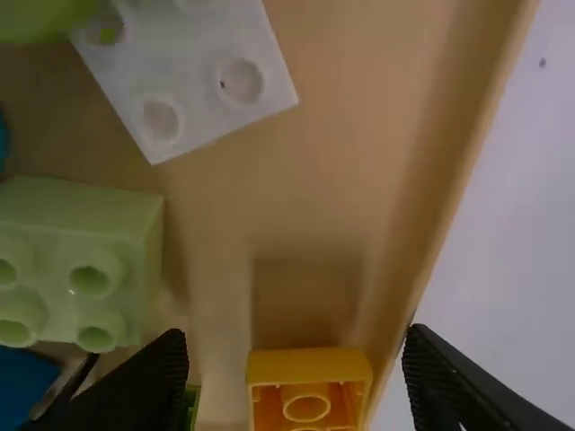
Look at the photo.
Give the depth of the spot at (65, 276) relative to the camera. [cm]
6.6
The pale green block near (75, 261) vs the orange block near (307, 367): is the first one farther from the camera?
no
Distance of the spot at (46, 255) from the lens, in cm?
6.5
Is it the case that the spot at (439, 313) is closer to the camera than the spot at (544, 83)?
no
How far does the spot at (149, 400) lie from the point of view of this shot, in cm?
7.1
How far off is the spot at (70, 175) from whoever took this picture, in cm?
7.8
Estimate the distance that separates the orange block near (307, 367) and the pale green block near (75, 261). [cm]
5.8
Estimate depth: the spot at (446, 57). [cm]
7.0
